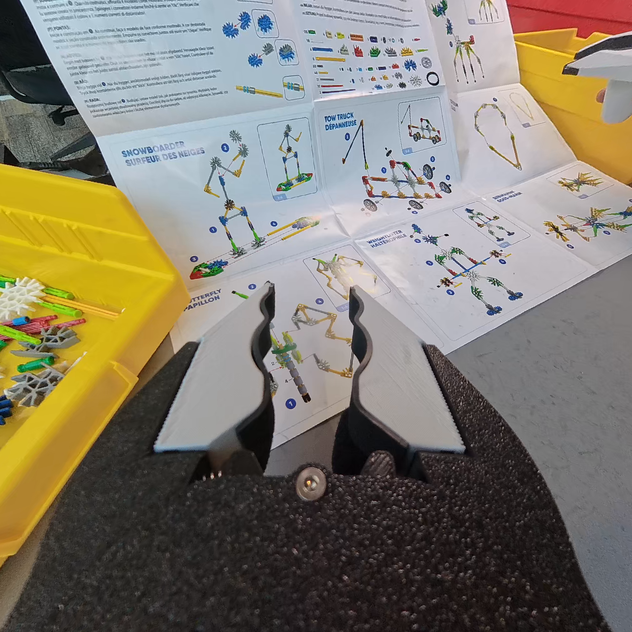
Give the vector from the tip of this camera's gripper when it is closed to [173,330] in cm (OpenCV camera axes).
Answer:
(-11.0, 2.6, 5.2)

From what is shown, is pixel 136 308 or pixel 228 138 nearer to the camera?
pixel 136 308

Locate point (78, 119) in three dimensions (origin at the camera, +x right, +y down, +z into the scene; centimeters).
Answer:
(-178.2, -147.2, 198.7)

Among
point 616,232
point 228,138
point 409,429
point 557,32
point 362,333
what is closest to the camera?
point 409,429

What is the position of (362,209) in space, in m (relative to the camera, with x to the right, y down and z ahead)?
(0.053, -0.120, 0.297)

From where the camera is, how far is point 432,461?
0.060m

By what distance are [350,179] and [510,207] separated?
195mm

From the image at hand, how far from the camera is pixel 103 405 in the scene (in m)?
0.144

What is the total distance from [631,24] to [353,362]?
0.752m

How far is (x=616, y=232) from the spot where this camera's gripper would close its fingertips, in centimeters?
36.1

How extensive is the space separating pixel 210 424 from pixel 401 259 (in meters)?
0.238

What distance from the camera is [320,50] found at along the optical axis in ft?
0.825

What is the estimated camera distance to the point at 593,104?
1.115 feet

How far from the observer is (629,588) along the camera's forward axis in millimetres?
133

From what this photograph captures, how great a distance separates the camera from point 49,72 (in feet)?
4.275

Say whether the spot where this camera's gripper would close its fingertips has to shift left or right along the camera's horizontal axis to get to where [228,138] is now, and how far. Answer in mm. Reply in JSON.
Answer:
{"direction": "left", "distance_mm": 80}

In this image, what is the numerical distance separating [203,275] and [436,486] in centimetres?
23.1

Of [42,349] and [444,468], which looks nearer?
[444,468]

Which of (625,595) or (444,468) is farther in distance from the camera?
(625,595)

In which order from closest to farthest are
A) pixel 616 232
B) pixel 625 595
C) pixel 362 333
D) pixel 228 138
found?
pixel 362 333
pixel 625 595
pixel 228 138
pixel 616 232

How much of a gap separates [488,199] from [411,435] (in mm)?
365

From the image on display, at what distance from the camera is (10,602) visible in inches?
4.83

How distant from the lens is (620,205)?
1.040ft

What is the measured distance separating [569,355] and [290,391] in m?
0.210

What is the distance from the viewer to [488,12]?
369mm

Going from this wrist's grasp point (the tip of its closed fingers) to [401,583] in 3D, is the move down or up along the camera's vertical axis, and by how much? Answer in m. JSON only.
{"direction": "down", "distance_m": 0.055}

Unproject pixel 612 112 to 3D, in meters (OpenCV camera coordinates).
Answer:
(0.304, -0.209, 0.271)
